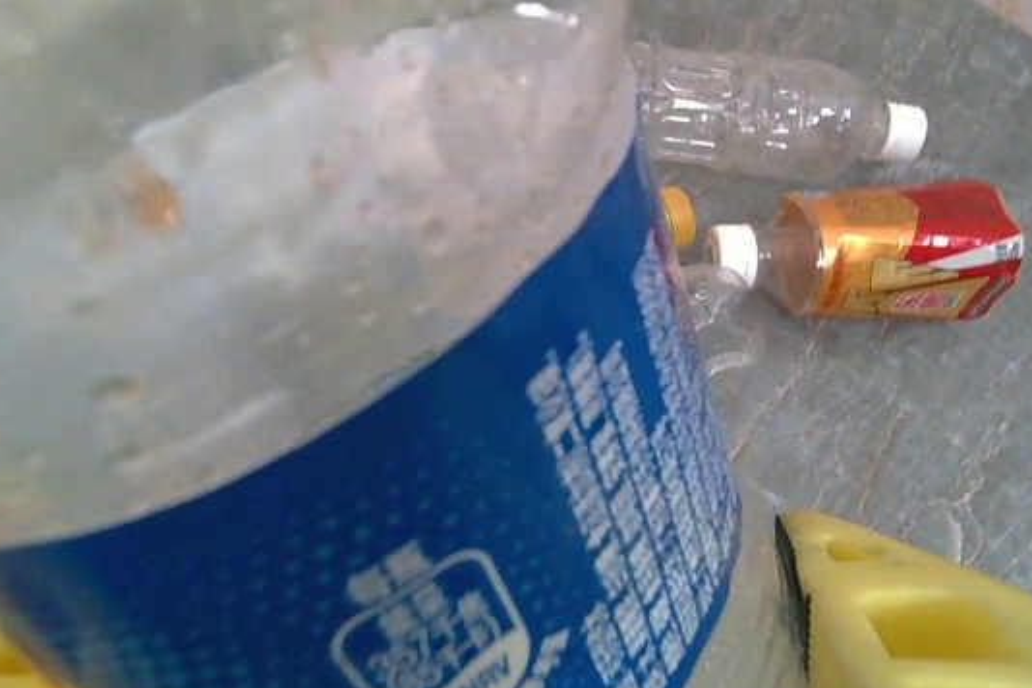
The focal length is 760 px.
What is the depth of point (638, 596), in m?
0.06
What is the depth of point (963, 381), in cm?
35.1
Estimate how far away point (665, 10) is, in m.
0.50
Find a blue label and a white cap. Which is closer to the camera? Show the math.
Blue label: pixel (497, 555), depth ~ 5.1 cm
White cap: pixel (729, 242), depth ~ 34.0 cm
Depths: 5.1 < 34.0
Answer: blue label
